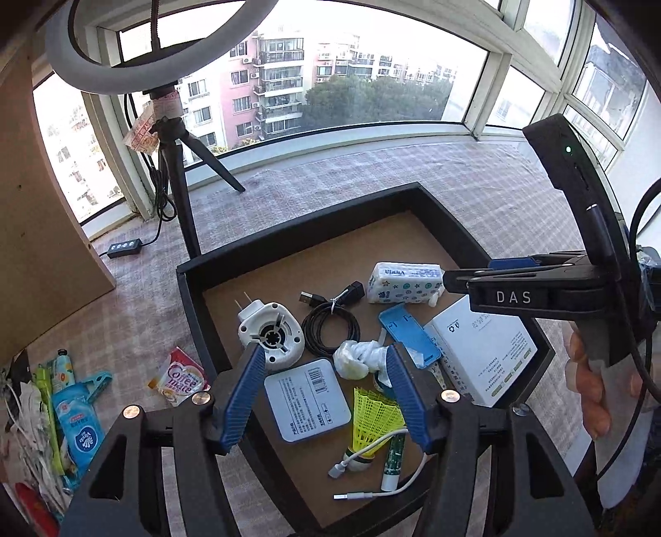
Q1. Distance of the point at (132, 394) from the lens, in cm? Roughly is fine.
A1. 19 centimetres.

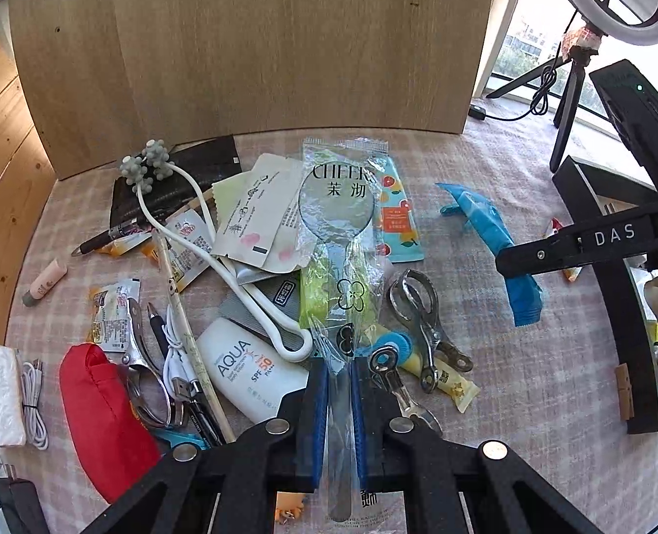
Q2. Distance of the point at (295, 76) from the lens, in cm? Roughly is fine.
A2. 25 centimetres.

